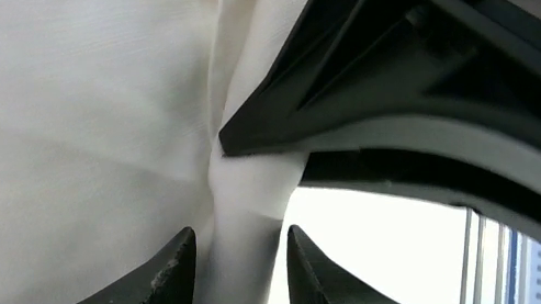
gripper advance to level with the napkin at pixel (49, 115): 1.9 centimeters
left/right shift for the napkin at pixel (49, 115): left 5.7 centimeters
